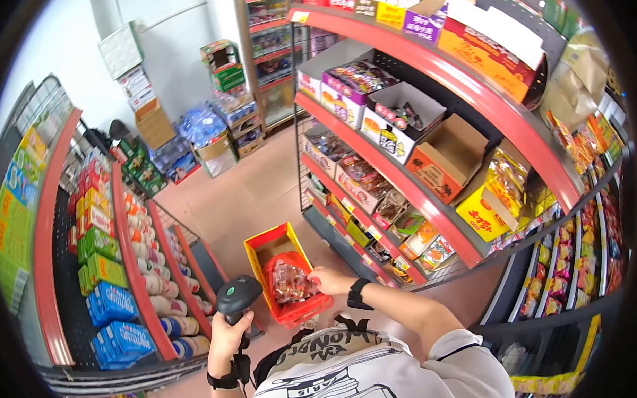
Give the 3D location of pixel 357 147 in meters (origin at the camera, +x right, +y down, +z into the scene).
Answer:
(0.110, -0.145, 0.586)

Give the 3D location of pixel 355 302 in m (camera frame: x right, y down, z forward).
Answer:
(0.085, 0.233, 0.433)

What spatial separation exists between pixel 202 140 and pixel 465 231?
161.3 cm

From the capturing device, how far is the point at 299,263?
832 millimetres

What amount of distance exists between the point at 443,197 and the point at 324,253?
1047mm

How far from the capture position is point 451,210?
440 millimetres

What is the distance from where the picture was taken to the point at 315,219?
137.1 centimetres

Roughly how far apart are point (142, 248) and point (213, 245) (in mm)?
867

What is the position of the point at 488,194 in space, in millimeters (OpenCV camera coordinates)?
(345, -7, 328)

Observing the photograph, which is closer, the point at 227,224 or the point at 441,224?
the point at 441,224

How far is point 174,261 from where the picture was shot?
659 mm

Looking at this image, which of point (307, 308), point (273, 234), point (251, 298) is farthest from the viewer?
point (273, 234)

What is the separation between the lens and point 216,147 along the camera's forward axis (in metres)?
1.49

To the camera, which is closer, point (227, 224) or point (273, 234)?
point (273, 234)

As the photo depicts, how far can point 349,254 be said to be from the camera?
1219 mm

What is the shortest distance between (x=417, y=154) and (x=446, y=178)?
0.09 meters

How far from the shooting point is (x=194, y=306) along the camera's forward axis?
58.3 centimetres

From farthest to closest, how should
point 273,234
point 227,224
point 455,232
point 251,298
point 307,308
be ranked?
point 227,224 > point 273,234 > point 307,308 > point 455,232 > point 251,298

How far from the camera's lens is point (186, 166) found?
1.58m

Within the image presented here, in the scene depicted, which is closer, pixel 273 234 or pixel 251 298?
pixel 251 298

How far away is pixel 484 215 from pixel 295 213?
1.25 metres

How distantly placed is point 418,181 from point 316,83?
15.52 inches

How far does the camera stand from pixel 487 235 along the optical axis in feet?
1.23
